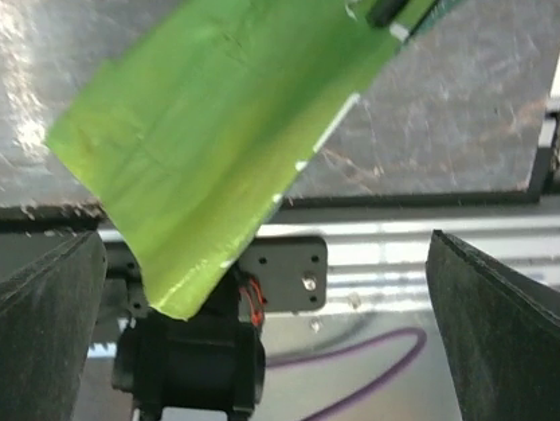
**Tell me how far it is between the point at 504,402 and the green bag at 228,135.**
0.14 m

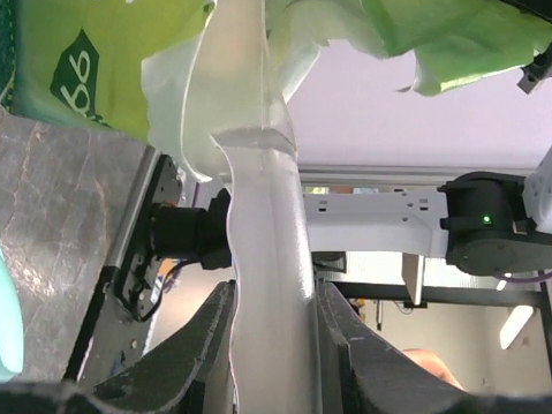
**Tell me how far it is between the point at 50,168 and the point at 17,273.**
0.09 m

